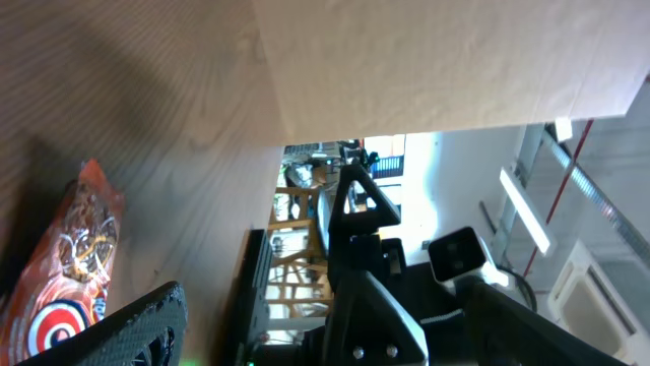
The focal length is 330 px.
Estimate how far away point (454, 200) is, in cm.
444.6
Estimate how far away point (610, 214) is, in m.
3.018
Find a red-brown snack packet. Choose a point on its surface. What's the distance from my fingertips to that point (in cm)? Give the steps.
Where the fingertips would meet: pixel (323, 299), depth ≈ 9.5 cm
Red-brown snack packet: pixel (57, 301), depth ≈ 16.5 cm
Forward = object depth - fingertip depth = 16.5 - 9.5 = 7.0 cm
Right of the fingertips ≈ -13.5 cm
Down from the fingertips ≈ 2.6 cm
Total distance = sqrt(forward^2 + right^2 + down^2) = sqrt(7.0^2 + (-13.5)^2 + 2.6^2) = 15.4 cm
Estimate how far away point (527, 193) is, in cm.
393.3
